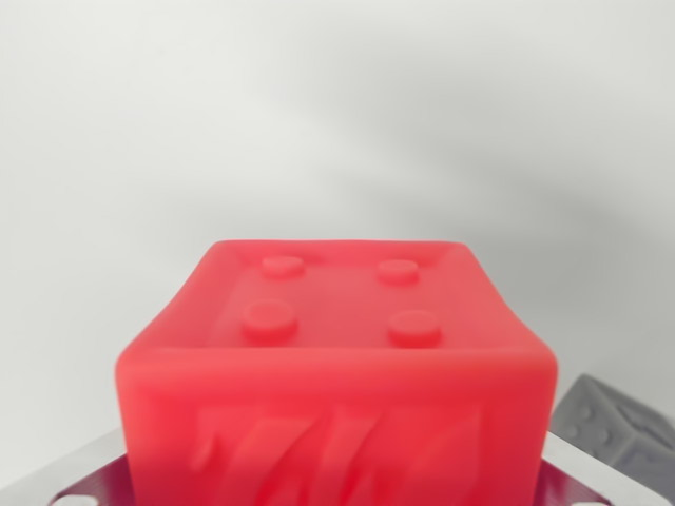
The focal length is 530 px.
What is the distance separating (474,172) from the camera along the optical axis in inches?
10.09

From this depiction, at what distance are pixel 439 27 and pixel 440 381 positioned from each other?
0.683ft

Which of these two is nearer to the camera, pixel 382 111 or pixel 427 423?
pixel 427 423

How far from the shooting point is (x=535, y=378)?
7.0cm

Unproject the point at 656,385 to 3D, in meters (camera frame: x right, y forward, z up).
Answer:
(0.168, 0.290, -0.071)

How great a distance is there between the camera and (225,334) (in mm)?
74

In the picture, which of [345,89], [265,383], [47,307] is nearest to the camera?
[265,383]

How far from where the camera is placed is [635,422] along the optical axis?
0.260 metres

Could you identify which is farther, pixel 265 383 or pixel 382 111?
pixel 382 111

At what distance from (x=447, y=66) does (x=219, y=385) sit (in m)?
0.212

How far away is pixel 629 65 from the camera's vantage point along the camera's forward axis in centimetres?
24.3

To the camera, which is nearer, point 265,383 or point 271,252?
point 265,383

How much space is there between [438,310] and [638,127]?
21.9cm

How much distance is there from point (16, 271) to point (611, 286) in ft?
0.986

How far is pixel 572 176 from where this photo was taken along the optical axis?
257 millimetres

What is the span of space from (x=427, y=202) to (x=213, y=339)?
200mm

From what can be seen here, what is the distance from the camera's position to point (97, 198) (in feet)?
0.851

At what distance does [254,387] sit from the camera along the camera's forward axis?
0.223ft

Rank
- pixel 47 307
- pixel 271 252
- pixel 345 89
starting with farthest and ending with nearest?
pixel 47 307, pixel 345 89, pixel 271 252

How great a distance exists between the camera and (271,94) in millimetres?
246

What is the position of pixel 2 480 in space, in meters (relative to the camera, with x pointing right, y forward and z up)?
(-0.197, 0.307, -0.130)

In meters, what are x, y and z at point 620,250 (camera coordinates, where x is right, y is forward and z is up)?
(0.137, 0.268, 0.002)

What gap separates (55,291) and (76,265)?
19mm
